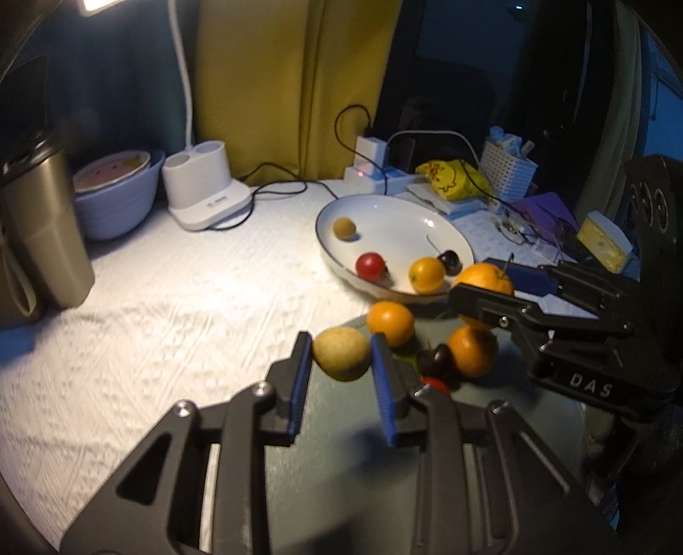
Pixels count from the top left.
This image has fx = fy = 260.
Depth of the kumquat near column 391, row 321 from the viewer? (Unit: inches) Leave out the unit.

7.2

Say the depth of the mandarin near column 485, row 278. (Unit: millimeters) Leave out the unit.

138

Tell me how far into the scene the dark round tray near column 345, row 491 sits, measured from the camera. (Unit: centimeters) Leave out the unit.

11.7

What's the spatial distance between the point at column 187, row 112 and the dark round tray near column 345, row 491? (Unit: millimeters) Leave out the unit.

382

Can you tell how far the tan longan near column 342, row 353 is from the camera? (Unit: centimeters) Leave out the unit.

10.8

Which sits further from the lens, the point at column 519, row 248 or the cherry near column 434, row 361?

point at column 519, row 248

